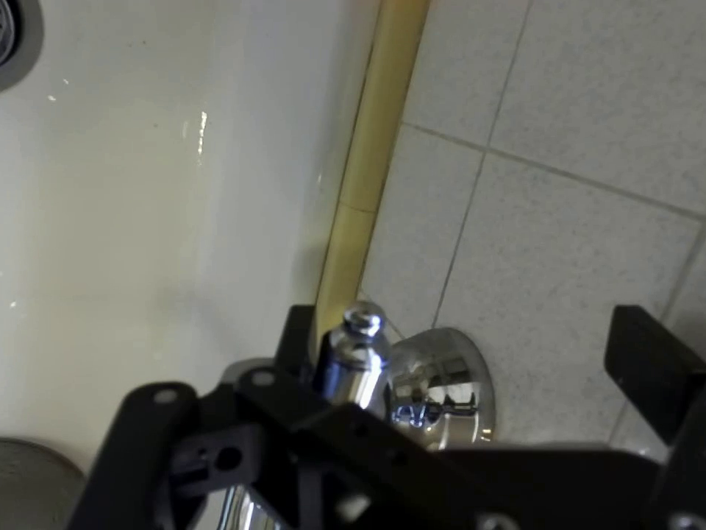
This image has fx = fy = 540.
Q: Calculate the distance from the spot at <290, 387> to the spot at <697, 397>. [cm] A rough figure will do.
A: My estimate is 8 centimeters.
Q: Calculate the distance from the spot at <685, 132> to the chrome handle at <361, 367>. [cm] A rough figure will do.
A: My estimate is 12 centimeters.
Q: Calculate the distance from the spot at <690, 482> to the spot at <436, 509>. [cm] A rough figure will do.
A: My estimate is 4 centimeters.
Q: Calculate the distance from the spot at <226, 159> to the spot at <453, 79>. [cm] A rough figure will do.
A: My estimate is 24 centimeters.
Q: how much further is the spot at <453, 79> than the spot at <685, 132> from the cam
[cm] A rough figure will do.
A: 12 centimeters, approximately.
